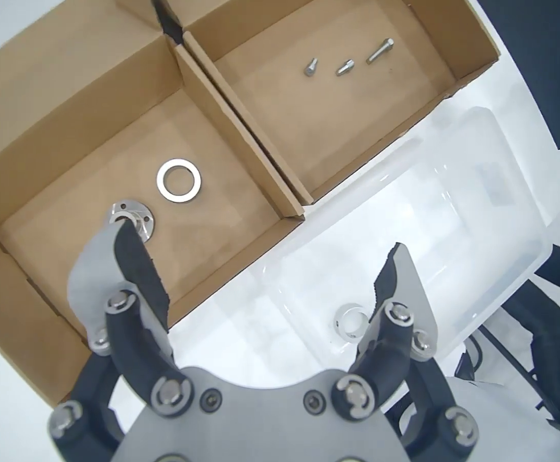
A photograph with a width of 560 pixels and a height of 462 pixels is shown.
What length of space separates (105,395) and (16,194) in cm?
30.6

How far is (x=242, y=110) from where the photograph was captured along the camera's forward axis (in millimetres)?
235

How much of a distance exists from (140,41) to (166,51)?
25mm

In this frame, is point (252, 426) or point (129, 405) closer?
point (252, 426)

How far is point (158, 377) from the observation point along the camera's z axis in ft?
0.194

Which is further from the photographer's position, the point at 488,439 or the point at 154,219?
the point at 488,439

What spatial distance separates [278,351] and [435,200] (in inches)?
12.09

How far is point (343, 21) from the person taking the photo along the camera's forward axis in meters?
0.319

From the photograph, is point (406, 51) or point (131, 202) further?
point (406, 51)

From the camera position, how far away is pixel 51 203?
258 millimetres

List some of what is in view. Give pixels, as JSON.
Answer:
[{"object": "clear bin", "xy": [505, 203]}]

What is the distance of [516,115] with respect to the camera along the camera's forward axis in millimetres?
387

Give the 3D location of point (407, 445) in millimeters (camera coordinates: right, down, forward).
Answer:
(37, 62, 68)

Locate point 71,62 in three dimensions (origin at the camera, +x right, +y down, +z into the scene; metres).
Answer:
(-0.221, -0.180, 0.229)

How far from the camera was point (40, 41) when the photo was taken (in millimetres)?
291

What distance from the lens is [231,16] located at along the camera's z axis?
248 millimetres

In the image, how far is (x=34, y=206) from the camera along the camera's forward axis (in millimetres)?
254

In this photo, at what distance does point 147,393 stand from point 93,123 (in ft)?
0.964
